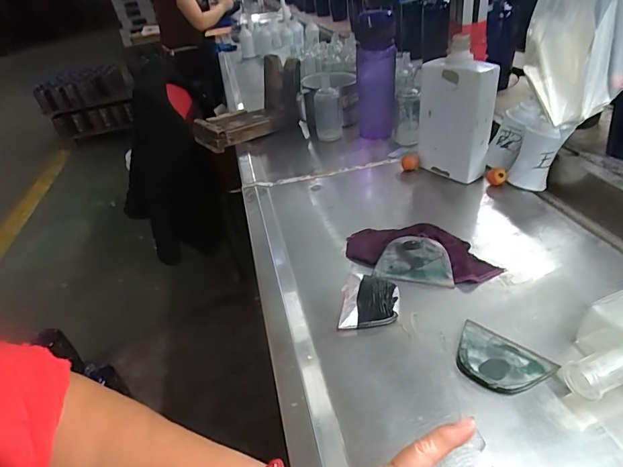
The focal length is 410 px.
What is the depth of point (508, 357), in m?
0.36
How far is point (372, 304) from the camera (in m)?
0.44
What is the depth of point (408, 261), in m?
0.47
